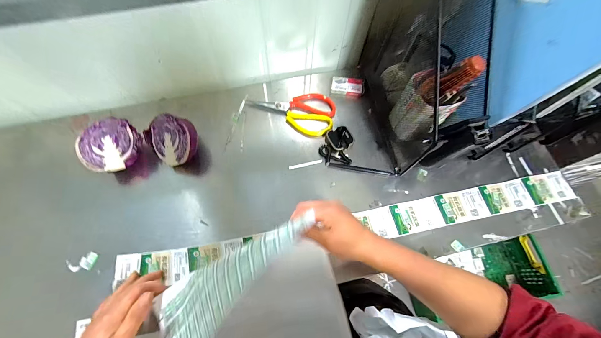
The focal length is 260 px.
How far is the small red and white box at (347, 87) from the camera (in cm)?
58.3
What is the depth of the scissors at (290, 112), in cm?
55.8
